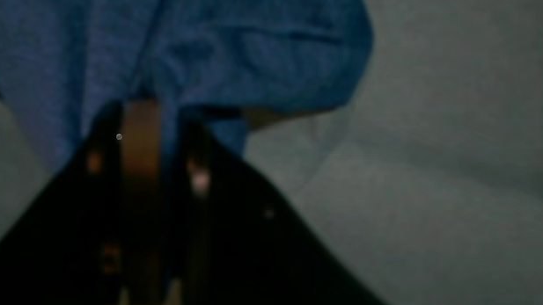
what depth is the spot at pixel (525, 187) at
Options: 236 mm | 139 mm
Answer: 139 mm
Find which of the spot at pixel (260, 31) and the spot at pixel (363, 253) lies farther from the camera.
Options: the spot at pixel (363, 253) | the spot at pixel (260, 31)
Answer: the spot at pixel (363, 253)
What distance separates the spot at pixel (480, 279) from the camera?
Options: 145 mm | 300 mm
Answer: 145 mm
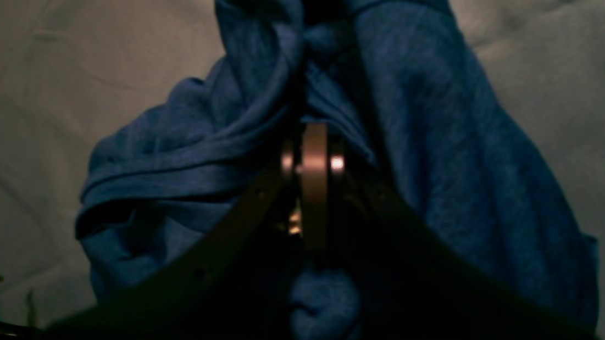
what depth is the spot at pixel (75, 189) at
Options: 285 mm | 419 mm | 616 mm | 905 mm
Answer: 285 mm
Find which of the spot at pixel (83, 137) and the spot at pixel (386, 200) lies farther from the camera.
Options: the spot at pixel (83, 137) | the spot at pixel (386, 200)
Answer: the spot at pixel (83, 137)
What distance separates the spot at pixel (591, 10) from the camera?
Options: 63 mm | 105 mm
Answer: 105 mm
